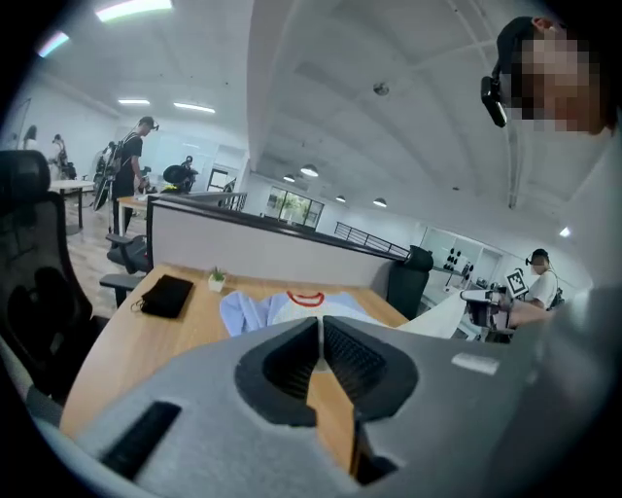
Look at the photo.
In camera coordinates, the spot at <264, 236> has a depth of 60 cm.
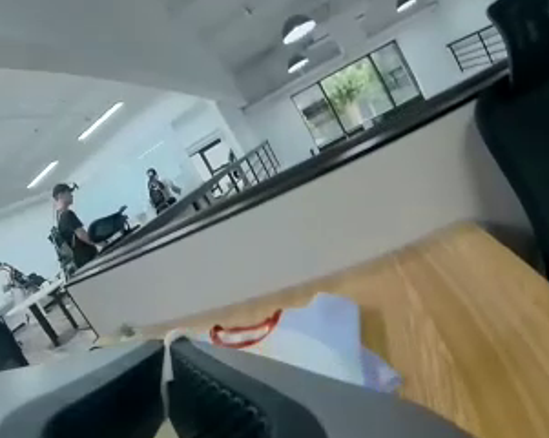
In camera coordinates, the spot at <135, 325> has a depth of 85 cm.
